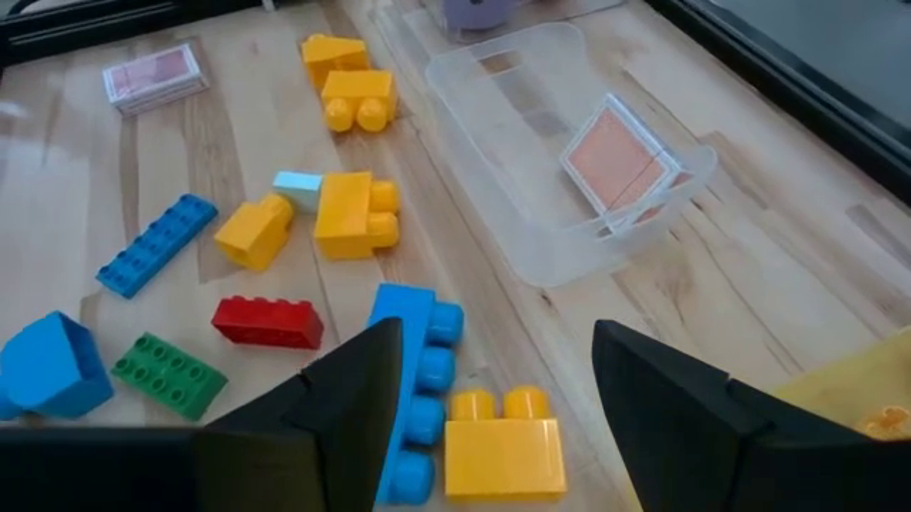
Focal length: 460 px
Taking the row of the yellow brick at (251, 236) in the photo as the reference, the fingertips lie below it.
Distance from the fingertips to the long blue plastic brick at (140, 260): 35.2 centimeters.
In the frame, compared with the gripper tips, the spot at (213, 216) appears higher.
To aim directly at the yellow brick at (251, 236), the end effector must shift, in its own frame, down.
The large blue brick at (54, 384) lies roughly 31.2 centimeters from the fingertips.
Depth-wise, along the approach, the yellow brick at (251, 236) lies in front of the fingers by 22.8 centimeters.
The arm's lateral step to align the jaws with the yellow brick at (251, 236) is 16.1 centimeters left.
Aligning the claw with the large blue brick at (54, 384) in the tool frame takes 25.5 centimeters left and 11.5 centimeters down.
